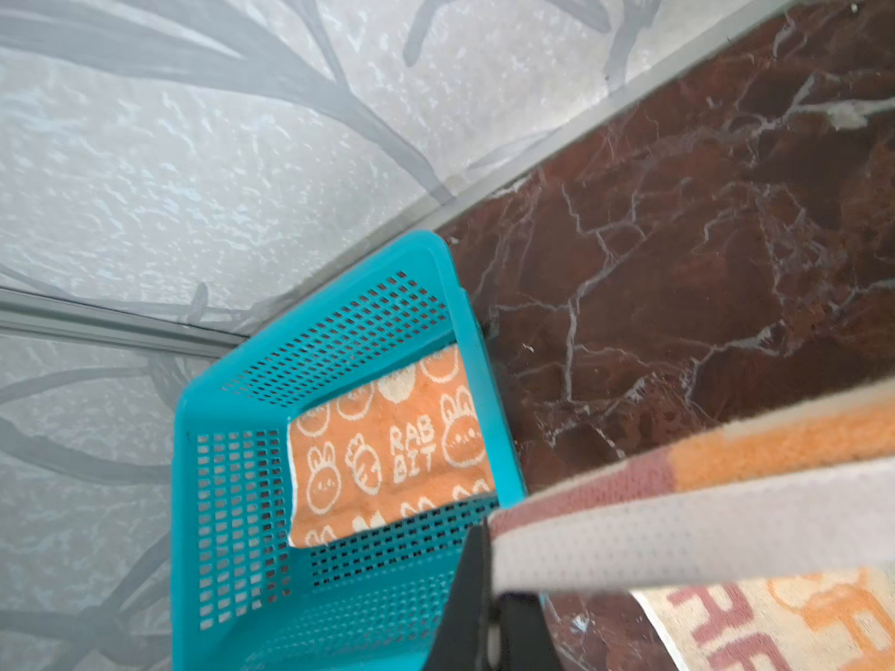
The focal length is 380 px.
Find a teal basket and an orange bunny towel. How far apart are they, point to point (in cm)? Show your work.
Teal basket: pixel (343, 604), depth ≈ 35.3 cm
Orange bunny towel: pixel (388, 455), depth ≈ 36.9 cm
Difference in the image plane ≈ 13.2 cm
Depth difference = 36.9 − 35.3 = 1.6 cm
Total distance = √(difference in the image plane² + depth difference²) = √(13.2² + 1.6²) = 13.3 cm
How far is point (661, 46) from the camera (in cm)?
34.6
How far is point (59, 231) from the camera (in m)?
0.34
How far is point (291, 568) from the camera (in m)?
0.40
